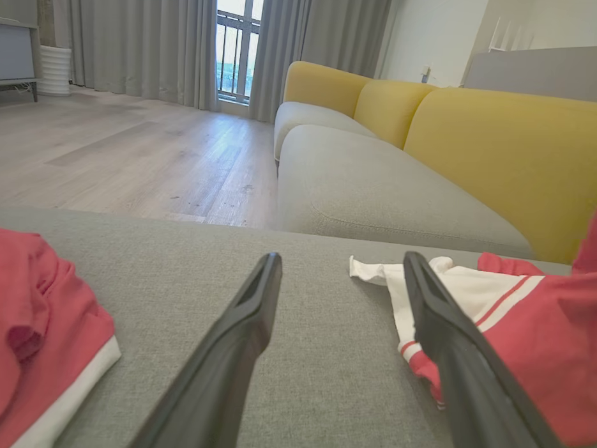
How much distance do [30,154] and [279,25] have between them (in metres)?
2.585

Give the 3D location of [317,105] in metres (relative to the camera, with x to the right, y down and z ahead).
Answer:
(0.148, -0.912, 2.445)

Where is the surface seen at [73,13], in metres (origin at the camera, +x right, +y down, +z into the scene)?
(-2.047, -1.922, 3.068)

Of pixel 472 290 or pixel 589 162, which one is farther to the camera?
pixel 589 162

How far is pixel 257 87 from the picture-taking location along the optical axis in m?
3.417

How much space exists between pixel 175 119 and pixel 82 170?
4.781 feet

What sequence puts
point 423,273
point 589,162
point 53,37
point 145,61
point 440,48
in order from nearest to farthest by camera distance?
1. point 423,273
2. point 589,162
3. point 440,48
4. point 53,37
5. point 145,61

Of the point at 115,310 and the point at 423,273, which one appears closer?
the point at 423,273

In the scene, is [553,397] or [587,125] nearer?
[553,397]

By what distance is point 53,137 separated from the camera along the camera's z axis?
69.03 inches

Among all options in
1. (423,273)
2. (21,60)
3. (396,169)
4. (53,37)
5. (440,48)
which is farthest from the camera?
(53,37)

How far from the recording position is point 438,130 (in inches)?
50.23

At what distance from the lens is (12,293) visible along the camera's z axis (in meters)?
0.176

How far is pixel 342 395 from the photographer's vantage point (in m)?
0.188

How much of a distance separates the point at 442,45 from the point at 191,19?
7.946 feet

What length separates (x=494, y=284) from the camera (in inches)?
9.47

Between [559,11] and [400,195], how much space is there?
62.29 inches

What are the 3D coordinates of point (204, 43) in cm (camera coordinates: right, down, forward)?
(-91.6, -177.4, 323.7)

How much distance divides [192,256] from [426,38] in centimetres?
256.1

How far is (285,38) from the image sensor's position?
3.238m

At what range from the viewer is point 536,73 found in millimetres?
1146

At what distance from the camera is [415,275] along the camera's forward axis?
0.087 meters
